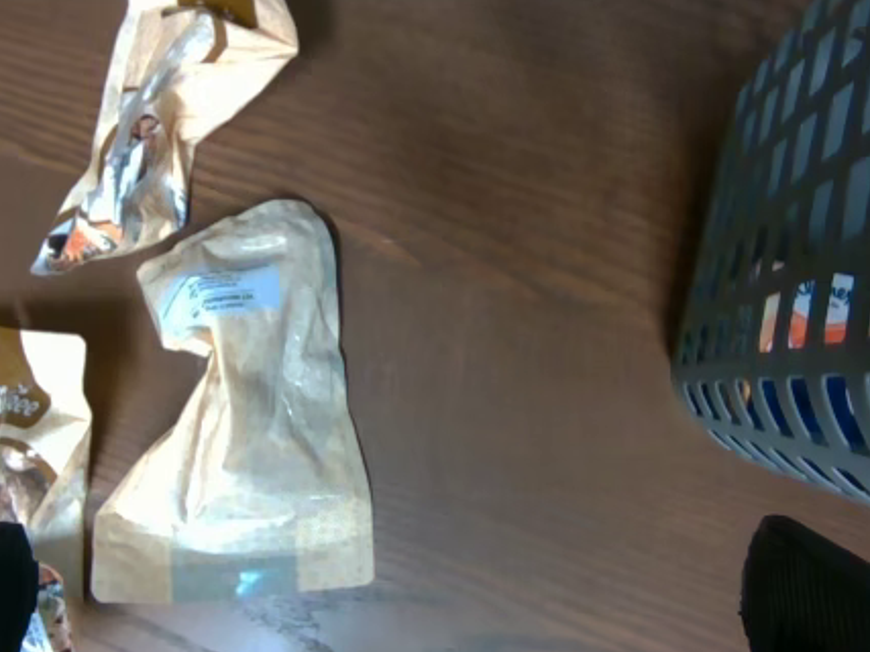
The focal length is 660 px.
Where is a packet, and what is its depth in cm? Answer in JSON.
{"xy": [233, 520], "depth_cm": 36.2}
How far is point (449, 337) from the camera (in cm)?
39.4
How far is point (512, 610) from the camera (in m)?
0.38
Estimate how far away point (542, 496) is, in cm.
38.1
